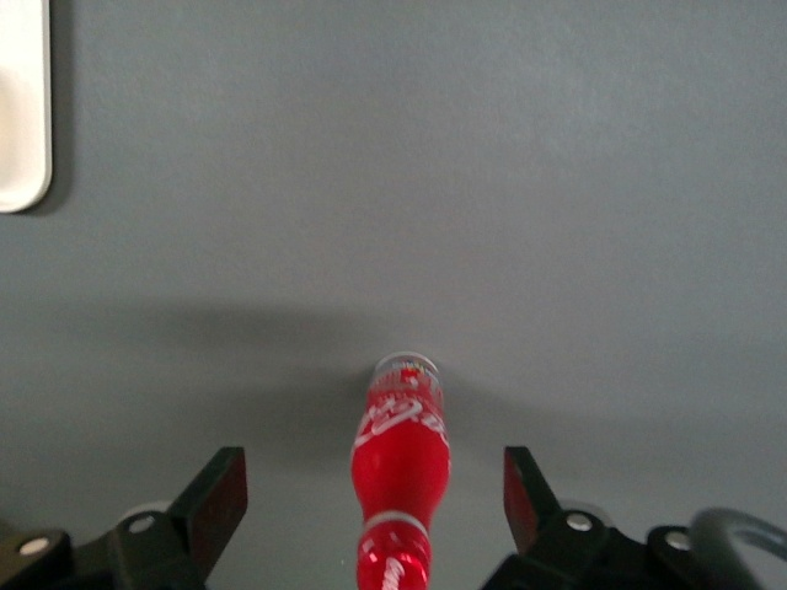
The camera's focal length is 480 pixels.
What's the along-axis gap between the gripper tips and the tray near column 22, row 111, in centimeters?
16.9
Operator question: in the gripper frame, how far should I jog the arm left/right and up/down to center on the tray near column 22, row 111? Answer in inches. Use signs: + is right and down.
[-9.3, -6.0]
